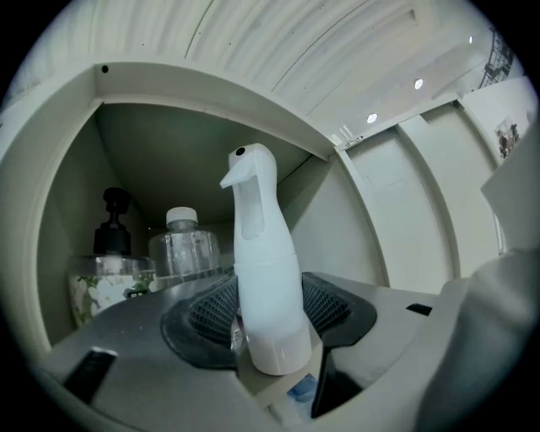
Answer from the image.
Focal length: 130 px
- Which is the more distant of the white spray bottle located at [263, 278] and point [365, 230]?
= point [365, 230]
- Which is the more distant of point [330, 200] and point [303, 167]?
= point [303, 167]
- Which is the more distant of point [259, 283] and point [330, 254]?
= point [330, 254]
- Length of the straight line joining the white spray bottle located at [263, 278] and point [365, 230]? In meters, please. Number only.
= 0.148
